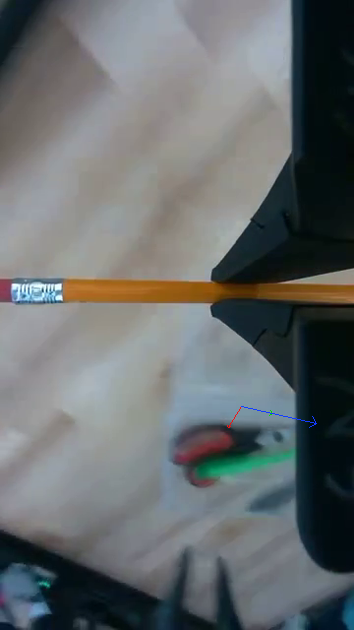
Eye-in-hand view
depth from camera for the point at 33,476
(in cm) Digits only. 34.8
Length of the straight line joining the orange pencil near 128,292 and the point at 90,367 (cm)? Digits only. 21.6
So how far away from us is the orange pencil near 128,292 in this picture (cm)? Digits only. 9.8
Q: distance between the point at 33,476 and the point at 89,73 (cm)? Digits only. 37.7
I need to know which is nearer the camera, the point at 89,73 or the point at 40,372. point at 89,73
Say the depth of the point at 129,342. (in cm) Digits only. 28.8
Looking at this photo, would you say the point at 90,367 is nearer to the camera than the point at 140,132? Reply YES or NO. NO
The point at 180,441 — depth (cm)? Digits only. 34.2
